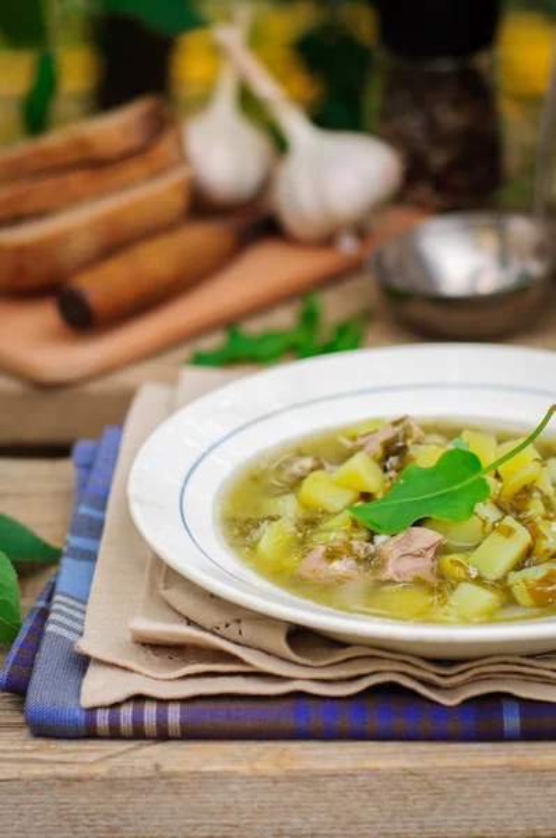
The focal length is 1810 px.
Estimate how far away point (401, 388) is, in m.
0.811
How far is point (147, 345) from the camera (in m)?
0.984
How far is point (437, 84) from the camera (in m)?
1.110
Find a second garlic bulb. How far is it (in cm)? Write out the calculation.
Location: (227, 148)
Edges: (225, 63), (233, 206)
Span in the image = √((233 - 225)² + (206 - 63)²) = 143 px
Real span ≈ 8.6 cm
Depth = focal length · real span / span in the image = 1810 · 8.6 / 143 = 108.9 cm
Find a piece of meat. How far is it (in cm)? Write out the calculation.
Location: (335, 563)
Edges: (298, 570), (370, 555)
Span in the image = √((370 - 298)² + (570 - 555)²) = 74 px
Real span ≈ 2.8 cm
Depth = focal length · real span / span in the image = 1810 · 2.8 / 74 = 68.5 cm
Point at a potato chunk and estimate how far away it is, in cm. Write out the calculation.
Location: (502, 549)
Edges: (479, 571), (523, 527)
Span in the image = √((523 - 479)² + (571 - 527)²) = 62 px
Real span ≈ 2.4 cm
Depth = focal length · real span / span in the image = 1810 · 2.4 / 62 = 70.1 cm
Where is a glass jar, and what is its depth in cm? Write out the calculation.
Location: (442, 127)
Edges: (417, 59), (470, 207)
Span in the image = √((470 - 417)² + (207 - 59)²) = 157 px
Real span ≈ 9.7 cm
Depth = focal length · real span / span in the image = 1810 · 9.7 / 157 = 111.8 cm
